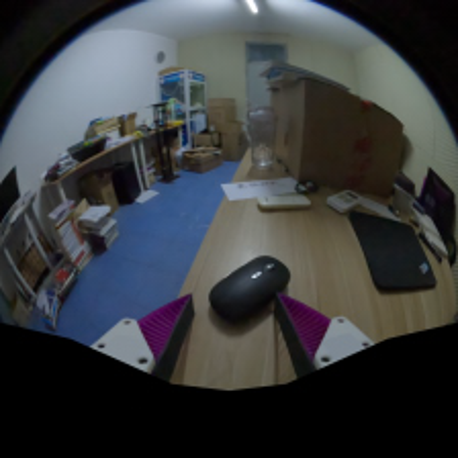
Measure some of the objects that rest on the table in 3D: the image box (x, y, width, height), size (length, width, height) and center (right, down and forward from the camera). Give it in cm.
1. black computer mouse: [209, 256, 81, 67]; [9.1, 4.9, 3.3]; [2.4, 7.0, 19.1] cm

